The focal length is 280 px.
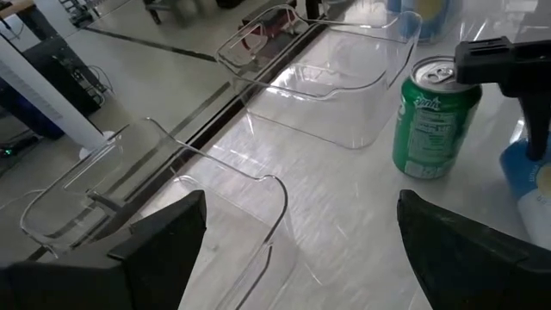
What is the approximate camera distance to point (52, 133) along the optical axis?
2.364m

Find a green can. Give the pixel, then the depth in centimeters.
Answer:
[435, 116], 23.9 centimeters

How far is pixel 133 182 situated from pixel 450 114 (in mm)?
410

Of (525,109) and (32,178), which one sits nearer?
(525,109)

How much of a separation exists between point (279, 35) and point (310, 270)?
423 millimetres

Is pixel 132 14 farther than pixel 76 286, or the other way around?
pixel 132 14

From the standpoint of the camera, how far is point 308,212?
0.325 m

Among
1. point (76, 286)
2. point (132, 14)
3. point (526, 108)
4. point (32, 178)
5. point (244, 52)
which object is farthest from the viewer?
point (132, 14)

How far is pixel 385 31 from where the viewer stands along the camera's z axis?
20.69 inches

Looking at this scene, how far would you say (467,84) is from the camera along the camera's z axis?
0.206 meters

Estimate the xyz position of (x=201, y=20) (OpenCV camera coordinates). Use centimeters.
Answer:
(-87.9, -159.9, 323.5)

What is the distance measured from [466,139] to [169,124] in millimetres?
2017

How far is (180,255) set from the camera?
84mm

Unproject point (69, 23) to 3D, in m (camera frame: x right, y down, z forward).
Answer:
(-3.130, -2.013, 4.153)

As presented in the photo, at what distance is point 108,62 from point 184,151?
3.409 meters

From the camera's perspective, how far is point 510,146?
0.845 feet

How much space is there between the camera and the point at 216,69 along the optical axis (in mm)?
2405

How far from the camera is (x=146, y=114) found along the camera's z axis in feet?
7.295
